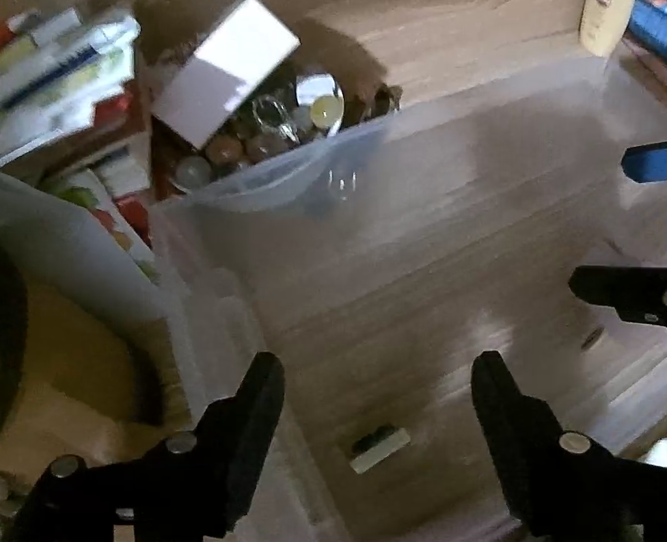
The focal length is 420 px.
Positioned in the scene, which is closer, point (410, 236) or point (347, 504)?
point (347, 504)

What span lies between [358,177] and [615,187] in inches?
6.64

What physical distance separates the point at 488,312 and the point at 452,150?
0.09 meters

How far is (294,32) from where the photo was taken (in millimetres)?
237

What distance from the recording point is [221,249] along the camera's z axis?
0.654 feet

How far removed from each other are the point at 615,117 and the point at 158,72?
0.25 metres

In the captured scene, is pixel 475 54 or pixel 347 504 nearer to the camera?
pixel 347 504

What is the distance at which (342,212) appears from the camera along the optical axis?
0.23 meters

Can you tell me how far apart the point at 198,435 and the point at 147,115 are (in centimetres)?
14.7

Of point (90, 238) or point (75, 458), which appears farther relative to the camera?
point (90, 238)

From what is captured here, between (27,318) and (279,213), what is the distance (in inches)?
5.07

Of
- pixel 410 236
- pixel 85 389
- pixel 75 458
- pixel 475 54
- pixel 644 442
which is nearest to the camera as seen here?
pixel 75 458

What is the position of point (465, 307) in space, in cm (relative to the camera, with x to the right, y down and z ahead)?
(6.6, 1.9, 20.3)

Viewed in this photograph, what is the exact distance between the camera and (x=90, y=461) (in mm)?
112

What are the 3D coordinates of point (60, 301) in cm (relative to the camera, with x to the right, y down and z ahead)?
(-11.1, 1.3, 14.4)

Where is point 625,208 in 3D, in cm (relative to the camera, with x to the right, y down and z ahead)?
(18.1, -3.8, 21.4)

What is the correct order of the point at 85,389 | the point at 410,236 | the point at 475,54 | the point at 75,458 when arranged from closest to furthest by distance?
the point at 75,458, the point at 85,389, the point at 410,236, the point at 475,54

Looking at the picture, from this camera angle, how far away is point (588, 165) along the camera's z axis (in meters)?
0.23

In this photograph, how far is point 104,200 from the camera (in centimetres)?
15.6

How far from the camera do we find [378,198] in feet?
0.73

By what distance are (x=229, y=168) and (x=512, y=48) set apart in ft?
0.87

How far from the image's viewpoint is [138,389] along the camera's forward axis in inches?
7.24

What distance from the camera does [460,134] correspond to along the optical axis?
0.20 m
